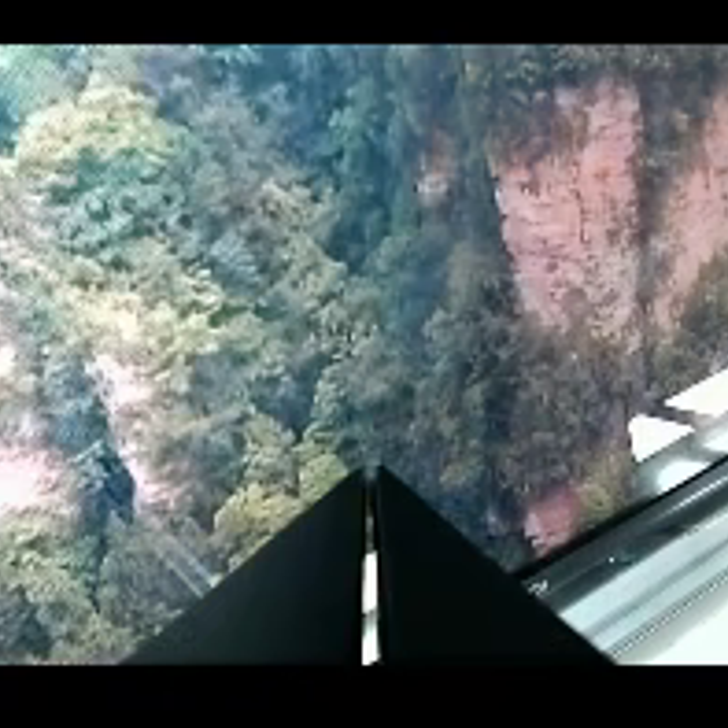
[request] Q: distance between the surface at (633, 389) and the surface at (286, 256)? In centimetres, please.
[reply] Somewhere around 19.5 cm.
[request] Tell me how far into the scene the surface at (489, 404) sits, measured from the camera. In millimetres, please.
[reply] The camera is 375 mm from the surface at (489, 404).
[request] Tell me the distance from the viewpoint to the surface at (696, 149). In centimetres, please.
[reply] 41.7 cm or so.
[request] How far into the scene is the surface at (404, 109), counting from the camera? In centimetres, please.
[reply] Close to 32.6 cm.
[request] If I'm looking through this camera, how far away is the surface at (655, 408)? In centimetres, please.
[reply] It's 43.1 cm away.
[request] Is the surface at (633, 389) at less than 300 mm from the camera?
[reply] no
